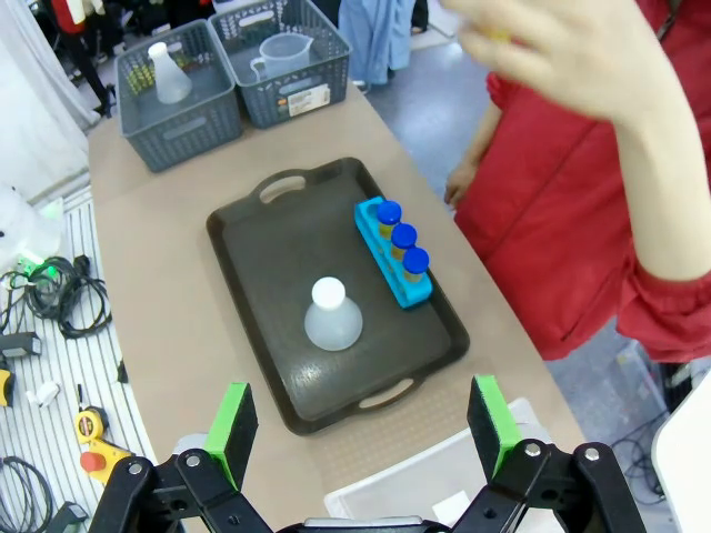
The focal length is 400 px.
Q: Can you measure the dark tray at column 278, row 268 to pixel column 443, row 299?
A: Roughly 25.9cm.
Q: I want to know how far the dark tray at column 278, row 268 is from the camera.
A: Roughly 62.8cm.
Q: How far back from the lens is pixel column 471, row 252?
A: Roughly 64.0cm.
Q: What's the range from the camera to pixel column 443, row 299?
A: Roughly 58.0cm.
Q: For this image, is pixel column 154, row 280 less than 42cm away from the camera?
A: No.
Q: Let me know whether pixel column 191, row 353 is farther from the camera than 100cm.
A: No.
